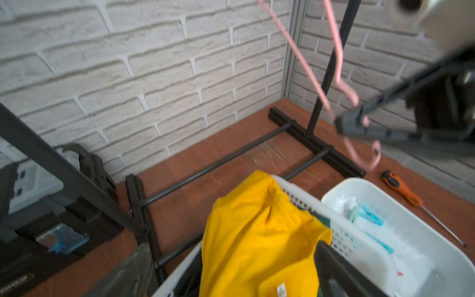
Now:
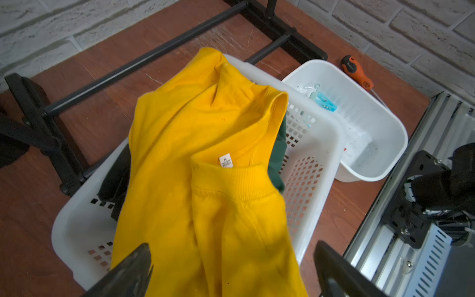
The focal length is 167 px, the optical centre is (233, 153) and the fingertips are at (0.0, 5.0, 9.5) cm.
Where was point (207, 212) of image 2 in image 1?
out of view
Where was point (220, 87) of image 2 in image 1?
[273, 211]
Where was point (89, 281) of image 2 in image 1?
out of view
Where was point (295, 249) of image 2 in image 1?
out of view
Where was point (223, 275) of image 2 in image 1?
out of view
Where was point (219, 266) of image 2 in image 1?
out of view
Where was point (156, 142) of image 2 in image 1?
[227, 261]
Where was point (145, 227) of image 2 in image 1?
out of view
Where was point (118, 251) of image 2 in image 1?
out of view
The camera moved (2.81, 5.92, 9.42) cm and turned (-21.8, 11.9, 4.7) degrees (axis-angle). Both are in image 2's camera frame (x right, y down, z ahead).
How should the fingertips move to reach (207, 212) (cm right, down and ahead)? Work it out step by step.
Same point in image 1: out of view, so can't triangulate
Depth by eye ≈ 13.9 cm
Right of the camera ≈ -2.2 cm
Down from the camera ≈ 4.6 cm
From the fingertips = (right, down, depth) − fingertips = (-2.2, 4.6, 13.9) − (0.0, 5.0, 9.5) = (-2.2, -0.4, 4.4) cm
Between the fingers? no
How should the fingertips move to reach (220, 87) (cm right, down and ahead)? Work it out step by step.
Same point in image 1: (273, 211)
Lens distortion: small, but non-square pixels can throw off triangulation
Depth by eye ≈ 22.4 cm
Right of the camera ≈ -1.9 cm
Down from the camera ≈ -8.3 cm
From the fingertips = (right, down, depth) − fingertips = (-1.9, -8.3, 22.4) − (0.0, 5.0, 9.5) = (-1.9, -13.3, 12.9) cm
Between the fingers? no
